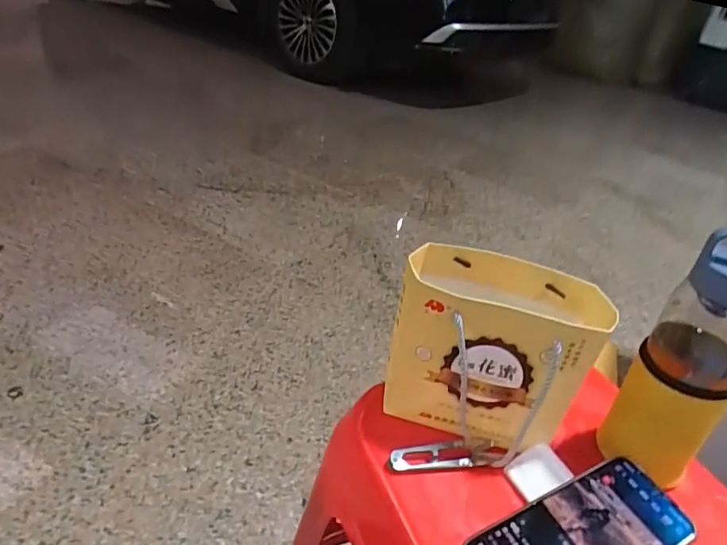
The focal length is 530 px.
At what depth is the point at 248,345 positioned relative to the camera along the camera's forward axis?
1215mm

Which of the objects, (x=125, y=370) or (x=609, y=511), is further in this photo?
(x=125, y=370)

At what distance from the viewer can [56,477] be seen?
0.894 m

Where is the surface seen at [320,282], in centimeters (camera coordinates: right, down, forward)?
(-11.6, 2.7, 144.4)

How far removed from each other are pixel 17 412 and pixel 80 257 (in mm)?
480

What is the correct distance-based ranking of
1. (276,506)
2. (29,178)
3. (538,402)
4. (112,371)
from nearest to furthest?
1. (538,402)
2. (276,506)
3. (112,371)
4. (29,178)

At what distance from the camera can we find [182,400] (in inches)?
42.04

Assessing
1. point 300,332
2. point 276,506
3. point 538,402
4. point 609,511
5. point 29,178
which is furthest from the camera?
point 29,178

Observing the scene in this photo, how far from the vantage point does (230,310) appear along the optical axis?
1.300 meters

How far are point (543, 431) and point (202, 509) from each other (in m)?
0.666

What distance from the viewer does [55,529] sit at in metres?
0.828

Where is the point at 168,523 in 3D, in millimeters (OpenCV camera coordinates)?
(-316, 407, 868)

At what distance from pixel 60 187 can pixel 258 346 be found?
0.851 m

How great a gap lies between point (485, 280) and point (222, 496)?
67.9 centimetres

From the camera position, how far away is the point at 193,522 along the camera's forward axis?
0.874m

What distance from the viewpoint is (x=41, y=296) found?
4.057 feet

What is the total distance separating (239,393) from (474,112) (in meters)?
2.058

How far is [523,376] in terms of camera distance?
42.8 cm

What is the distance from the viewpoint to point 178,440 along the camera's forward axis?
38.86 inches

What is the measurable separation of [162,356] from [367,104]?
1902 mm

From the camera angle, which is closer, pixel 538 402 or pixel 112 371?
pixel 538 402

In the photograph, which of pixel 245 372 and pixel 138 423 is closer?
pixel 138 423

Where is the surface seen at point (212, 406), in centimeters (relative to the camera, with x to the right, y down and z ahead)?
(-30.2, 26.8, 107.0)
